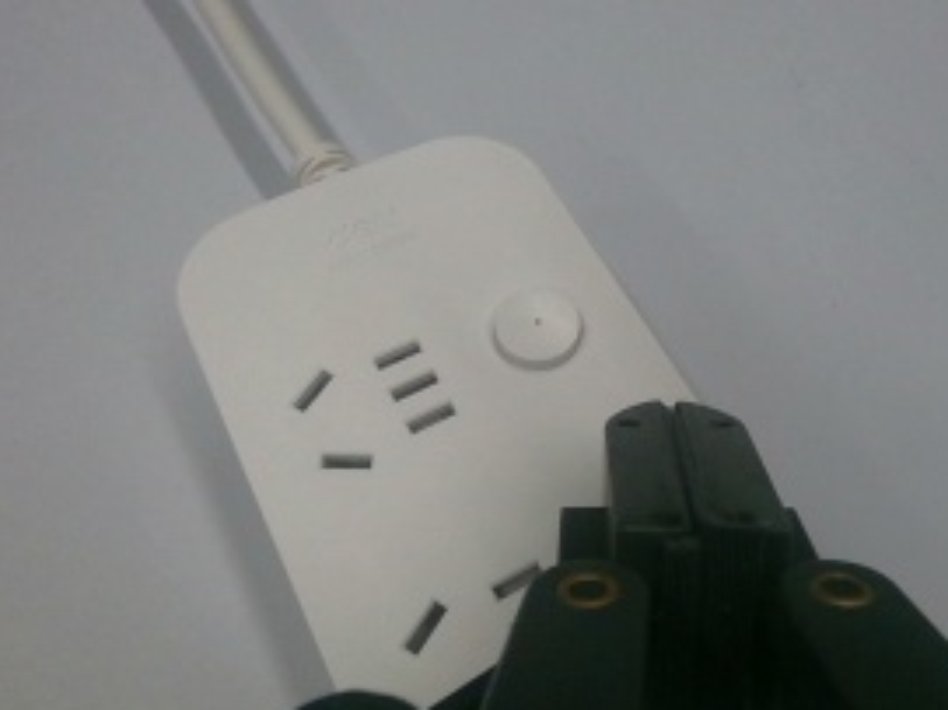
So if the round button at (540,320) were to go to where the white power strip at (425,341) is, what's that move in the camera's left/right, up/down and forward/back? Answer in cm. left by 1.9 cm / down by 0.4 cm / back by 0.1 cm
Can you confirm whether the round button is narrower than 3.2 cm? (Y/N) Y
